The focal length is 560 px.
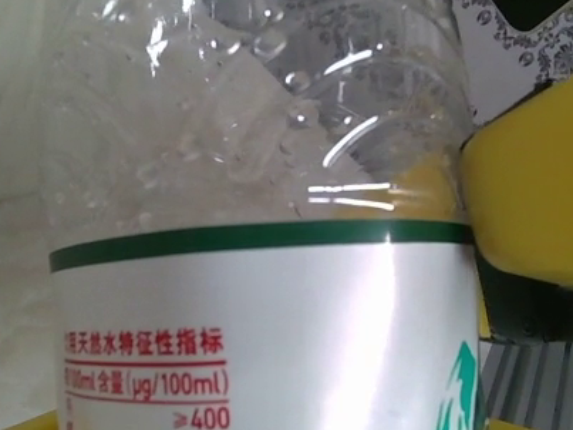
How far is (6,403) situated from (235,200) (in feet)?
0.86

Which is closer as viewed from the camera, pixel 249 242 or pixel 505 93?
pixel 249 242

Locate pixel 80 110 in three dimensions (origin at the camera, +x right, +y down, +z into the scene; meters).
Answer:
(-0.025, -0.013, 0.070)

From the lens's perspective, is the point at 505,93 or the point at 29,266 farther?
the point at 505,93

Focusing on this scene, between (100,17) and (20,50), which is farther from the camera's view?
(20,50)

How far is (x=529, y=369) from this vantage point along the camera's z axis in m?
0.55

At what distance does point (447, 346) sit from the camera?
6.0 cm

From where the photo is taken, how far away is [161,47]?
0.219 feet

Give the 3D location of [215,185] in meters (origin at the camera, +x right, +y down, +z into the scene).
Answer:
(-0.007, -0.003, 0.058)

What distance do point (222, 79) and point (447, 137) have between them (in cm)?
2.7

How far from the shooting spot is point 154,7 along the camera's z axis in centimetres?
6.9

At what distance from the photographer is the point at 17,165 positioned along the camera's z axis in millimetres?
312

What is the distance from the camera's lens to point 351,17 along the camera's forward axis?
0.07m

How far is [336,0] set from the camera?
69 mm

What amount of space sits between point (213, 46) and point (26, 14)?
0.20m

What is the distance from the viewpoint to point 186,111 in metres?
0.06

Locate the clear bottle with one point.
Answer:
(262, 245)

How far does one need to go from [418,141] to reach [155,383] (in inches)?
1.51
